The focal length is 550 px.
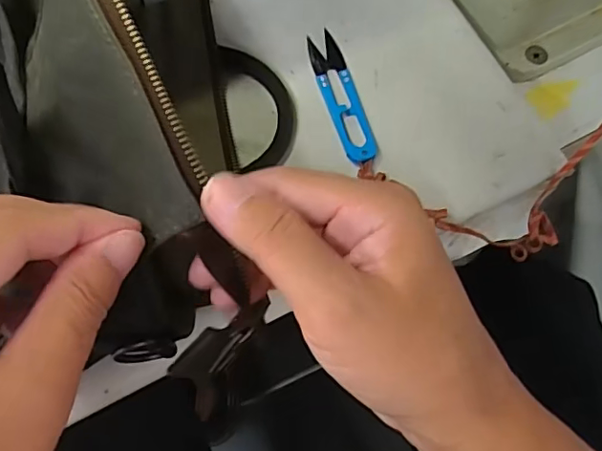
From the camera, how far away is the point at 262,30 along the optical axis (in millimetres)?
379

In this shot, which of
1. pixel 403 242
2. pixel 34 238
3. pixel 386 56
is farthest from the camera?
pixel 386 56

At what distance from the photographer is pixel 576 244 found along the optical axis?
646mm

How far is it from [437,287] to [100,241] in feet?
0.386

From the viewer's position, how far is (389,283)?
0.189 meters

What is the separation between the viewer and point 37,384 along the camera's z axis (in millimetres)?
161

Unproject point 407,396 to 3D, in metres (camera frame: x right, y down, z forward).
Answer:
(0.037, 0.059, 0.190)

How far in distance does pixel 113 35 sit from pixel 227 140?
13.2cm

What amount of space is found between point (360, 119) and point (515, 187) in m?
0.103

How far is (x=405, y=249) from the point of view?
196mm

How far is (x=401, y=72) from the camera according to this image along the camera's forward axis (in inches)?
14.30

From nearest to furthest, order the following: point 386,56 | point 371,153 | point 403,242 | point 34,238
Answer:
point 34,238 → point 403,242 → point 371,153 → point 386,56

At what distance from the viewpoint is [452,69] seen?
359 mm

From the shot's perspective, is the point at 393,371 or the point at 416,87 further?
the point at 416,87

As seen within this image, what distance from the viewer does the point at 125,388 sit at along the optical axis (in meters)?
0.299

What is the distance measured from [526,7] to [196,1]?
0.689 ft

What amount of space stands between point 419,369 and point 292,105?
21.2cm

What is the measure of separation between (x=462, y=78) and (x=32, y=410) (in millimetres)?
306

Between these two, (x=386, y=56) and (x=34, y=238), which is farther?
(x=386, y=56)

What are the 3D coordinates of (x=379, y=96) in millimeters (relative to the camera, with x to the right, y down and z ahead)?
(51, -83, 358)

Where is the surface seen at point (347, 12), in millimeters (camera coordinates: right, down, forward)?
(32, -147, 383)

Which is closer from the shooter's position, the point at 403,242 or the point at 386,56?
the point at 403,242

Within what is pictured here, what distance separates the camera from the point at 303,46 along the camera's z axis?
1.214 feet
